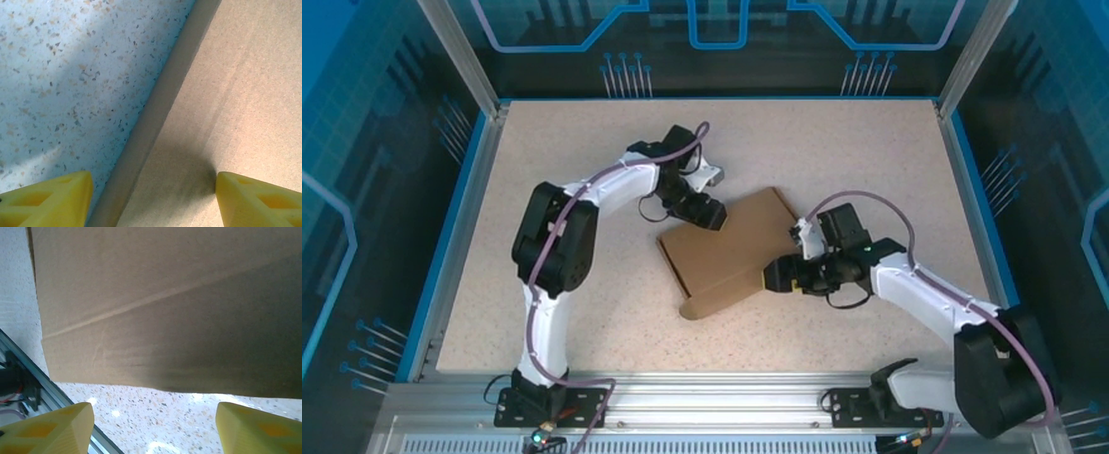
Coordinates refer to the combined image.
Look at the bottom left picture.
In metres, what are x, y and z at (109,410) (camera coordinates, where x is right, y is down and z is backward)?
(-0.054, 0.087, -0.236)

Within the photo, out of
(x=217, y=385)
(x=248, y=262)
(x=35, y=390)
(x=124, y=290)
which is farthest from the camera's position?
(x=35, y=390)

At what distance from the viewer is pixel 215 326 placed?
0.138 metres

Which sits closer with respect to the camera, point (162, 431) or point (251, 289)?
point (251, 289)

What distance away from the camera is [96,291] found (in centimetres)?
21.7

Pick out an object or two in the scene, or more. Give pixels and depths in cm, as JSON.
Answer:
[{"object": "box", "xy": [165, 298], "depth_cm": 16.1}]

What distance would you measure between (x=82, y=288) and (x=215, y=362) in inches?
7.26

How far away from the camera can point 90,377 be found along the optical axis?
0.254 m

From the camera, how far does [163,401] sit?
0.584 feet

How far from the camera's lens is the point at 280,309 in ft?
0.368

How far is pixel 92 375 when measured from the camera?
24.8 cm

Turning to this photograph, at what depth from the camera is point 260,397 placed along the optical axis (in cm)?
12.5

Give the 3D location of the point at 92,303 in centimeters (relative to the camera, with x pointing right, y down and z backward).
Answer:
(-7.3, -4.8, -22.6)

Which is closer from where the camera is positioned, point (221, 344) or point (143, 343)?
point (221, 344)

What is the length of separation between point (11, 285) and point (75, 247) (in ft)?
0.936

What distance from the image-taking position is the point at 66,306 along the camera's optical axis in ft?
0.859

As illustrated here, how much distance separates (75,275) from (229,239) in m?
0.189

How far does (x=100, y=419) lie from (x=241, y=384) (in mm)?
194
